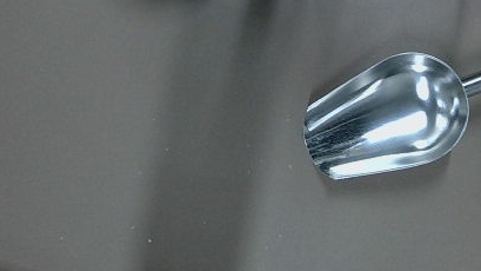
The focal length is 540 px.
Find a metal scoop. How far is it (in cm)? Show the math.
Location: (400, 113)
Opposite edges: (427, 55), (448, 150)
Span in pixels = √((448 − 427)² + (150 − 55)²) = 97 px
Actual span ≈ 8.5 cm
Depth = focal length × actual span ÷ span in pixels = 540 × 8.5 ÷ 97 = 47.3 cm
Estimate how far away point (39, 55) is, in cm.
51.1
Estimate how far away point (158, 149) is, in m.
0.501
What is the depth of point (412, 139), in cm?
48.3
